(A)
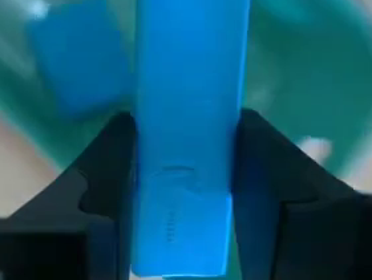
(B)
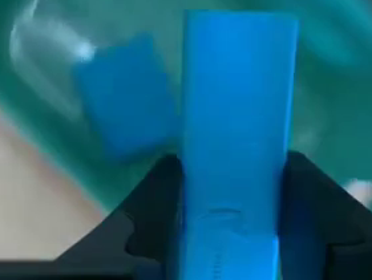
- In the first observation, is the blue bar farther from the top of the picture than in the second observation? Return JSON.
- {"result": "no"}
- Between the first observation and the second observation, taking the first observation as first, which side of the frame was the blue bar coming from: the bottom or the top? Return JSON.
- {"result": "the top"}
